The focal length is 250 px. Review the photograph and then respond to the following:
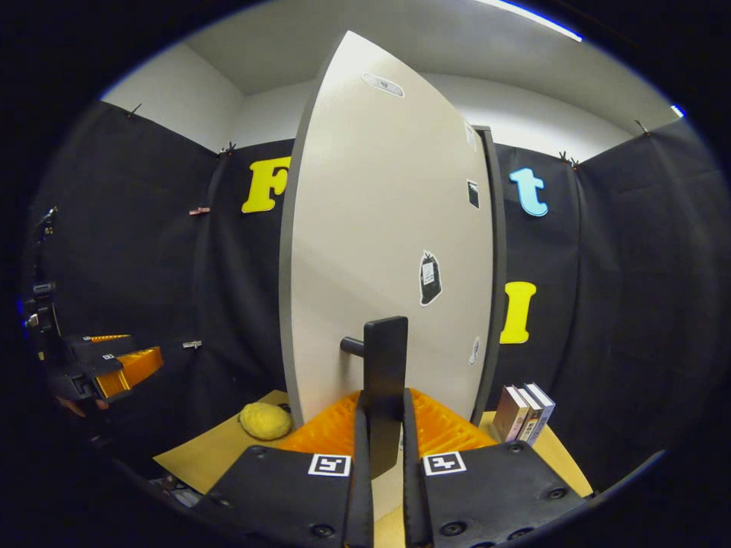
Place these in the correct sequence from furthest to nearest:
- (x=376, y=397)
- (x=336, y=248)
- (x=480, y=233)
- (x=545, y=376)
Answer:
(x=545, y=376) → (x=480, y=233) → (x=336, y=248) → (x=376, y=397)

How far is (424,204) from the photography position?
8.09 inches

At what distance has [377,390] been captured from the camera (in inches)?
4.22

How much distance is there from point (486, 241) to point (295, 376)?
34.1cm

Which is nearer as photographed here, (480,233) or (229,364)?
(480,233)

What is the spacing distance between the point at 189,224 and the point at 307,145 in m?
1.176

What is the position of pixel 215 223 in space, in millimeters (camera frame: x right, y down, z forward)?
(-709, -271, 972)

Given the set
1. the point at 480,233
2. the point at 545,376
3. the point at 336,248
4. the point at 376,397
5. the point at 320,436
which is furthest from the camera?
the point at 545,376

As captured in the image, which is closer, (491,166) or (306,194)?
(306,194)

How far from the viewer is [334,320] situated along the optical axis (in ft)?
0.438

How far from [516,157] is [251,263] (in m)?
1.338

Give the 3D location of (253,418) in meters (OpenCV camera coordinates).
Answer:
(-0.376, 0.522, 0.602)

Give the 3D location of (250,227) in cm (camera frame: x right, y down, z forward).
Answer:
(-51.3, -23.7, 99.0)

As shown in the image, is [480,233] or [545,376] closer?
[480,233]

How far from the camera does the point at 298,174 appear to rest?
0.118 metres

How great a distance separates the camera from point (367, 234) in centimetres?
15.2

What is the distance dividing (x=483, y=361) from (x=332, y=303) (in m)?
0.358

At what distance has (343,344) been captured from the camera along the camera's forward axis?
5.30 inches

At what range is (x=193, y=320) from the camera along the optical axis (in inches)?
36.92

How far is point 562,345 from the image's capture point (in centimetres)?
83.3

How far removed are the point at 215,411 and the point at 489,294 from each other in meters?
1.409

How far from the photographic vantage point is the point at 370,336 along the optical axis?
106 mm

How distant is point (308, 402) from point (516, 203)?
43.53 inches
